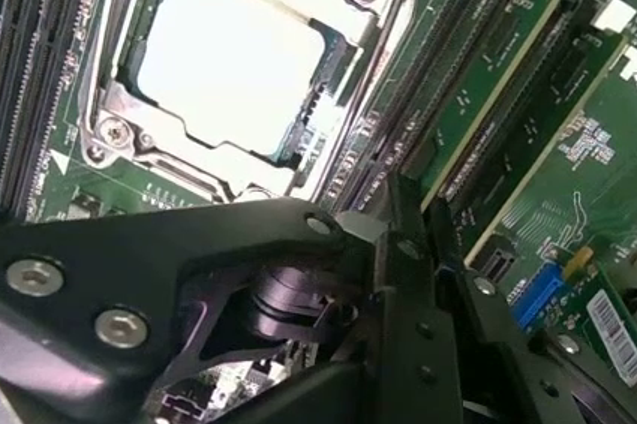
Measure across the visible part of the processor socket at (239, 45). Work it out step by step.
Physical size: about 7.7 cm
Edges: (102, 13), (379, 79)
Size in pixels = sqrt((379 - 102)^2 + (79 - 13)^2) = 285 px
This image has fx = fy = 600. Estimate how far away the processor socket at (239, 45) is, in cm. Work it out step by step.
Distance from the camera = focal length * physical size / size in pixels = 600 * 7.7 / 285 = 16.2 cm
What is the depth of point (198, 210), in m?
0.100
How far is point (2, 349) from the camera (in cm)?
6.6
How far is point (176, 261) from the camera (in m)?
0.086
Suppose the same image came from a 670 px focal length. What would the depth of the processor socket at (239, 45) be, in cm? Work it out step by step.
Distance from the camera = focal length * physical size / size in pixels = 670 * 7.7 / 285 = 18.1 cm
